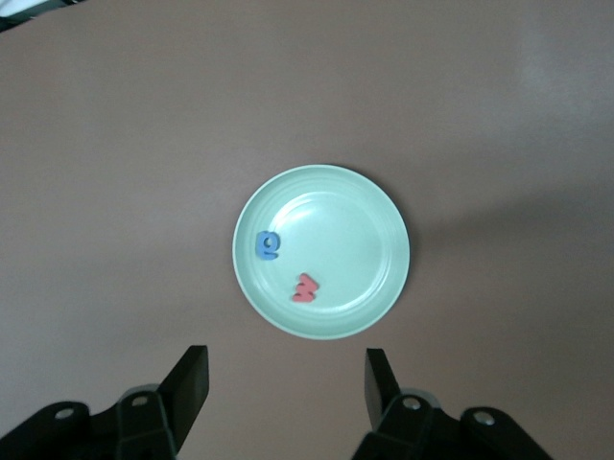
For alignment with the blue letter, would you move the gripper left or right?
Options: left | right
left
